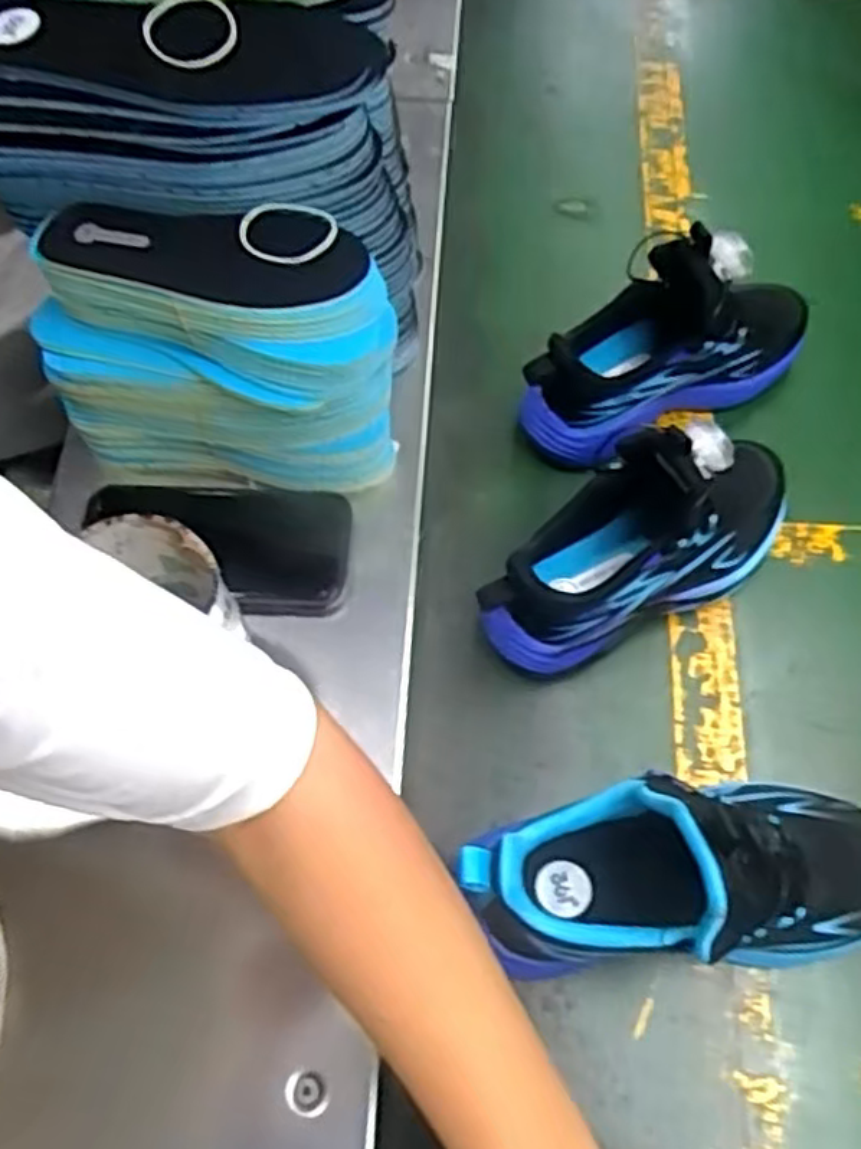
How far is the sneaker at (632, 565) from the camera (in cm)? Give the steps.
Edge pixels: (523, 674), (757, 443)
True size parallel to the image plane ≈ 18.6 cm
Apparent size = √((757 - 523)² + (674 - 443)²) = 329 px
Focal length ≈ 910 px
Depth = focal length × true size / apparent size = 910 × 18.6 / 329 = 51.4 cm
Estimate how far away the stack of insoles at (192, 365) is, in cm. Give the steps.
Edge pixels: (30, 334), (396, 334)
True size parallel to the image plane ≈ 22.0 cm
Apparent size = 396 - 30 = 366 px
Depth = focal length × true size / apparent size = 910 × 22.0 / 366 = 54.7 cm
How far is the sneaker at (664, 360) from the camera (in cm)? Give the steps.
Edge pixels: (713, 233), (523, 435)
True size parallel to the image plane ≈ 17.6 cm
Apparent size = √((713 - 523)² + (435 - 233)²) = 277 px
Depth = focal length × true size / apparent size = 910 × 17.6 / 277 = 57.8 cm
